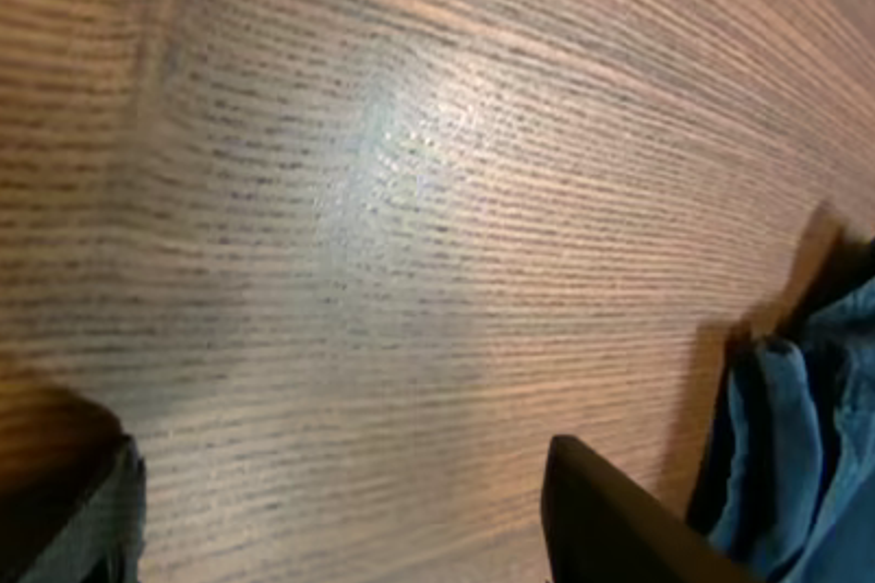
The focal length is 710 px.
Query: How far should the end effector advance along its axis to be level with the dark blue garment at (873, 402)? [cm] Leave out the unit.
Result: 11.5
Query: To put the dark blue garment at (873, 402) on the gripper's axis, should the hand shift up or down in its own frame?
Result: down
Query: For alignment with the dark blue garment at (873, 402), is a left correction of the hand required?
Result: no
